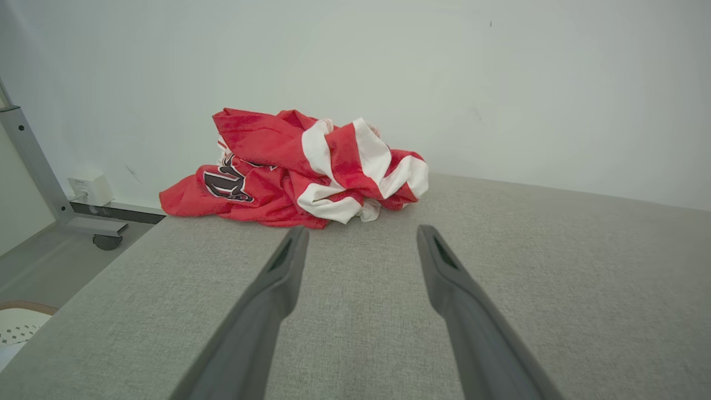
Input: What's the distance between the spot at pixel (303,125) and the garment at (311,167)?
(A) 3.2 in
(B) 6.6 in
Output: (A)
Input: What's the distance between the spot at pixel (126,51) and the spot at pixel (139,307)?
(A) 49.5 in
(B) 202.8 in
(C) 100.2 in
(D) 24.5 in
Output: (D)
Input: What's the distance between the spot at pixel (625,37) and the spot at pixel (193,345)?
(A) 111.7 in
(B) 213.7 in
(C) 30.6 in
(D) 58.4 in
Output: (C)
Input: What's the distance between the spot at pixel (551,116) and the spot at pixel (301,375)?
(A) 25.3 in
(B) 55.6 in
Output: (A)
Input: Guess how far the garment at (311,167) is from the lens.
(A) 10.2 in
(B) 21.6 in
(C) 45.7 in
Output: (A)
Input: How far away from the viewer does the spot at pixel (551,116) sit?
(A) 10.5 in
(B) 21.7 in
(C) 5.1 in
Output: (B)
Input: What distance is the spot at pixel (126,51) from the camera at?
(A) 2.2 in
(B) 10.3 in
(C) 22.2 in
(D) 4.8 in
Output: (C)
Input: Work out how far the spot at pixel (301,375) is from the camera's viewpoint.
(A) 4.1 in
(B) 6.6 in
Output: (B)
